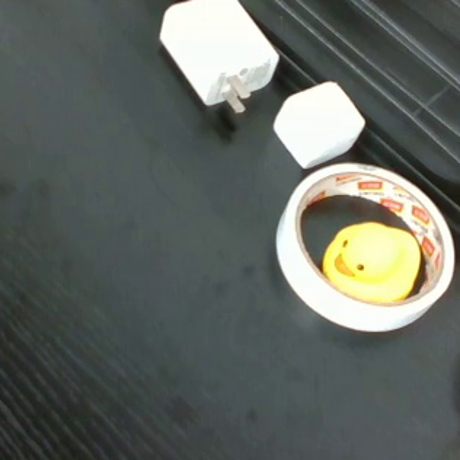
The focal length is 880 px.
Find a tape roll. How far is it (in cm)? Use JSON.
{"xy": [371, 184], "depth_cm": 48.5}
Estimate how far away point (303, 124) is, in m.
0.482
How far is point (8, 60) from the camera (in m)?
0.475
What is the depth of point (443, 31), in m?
0.568
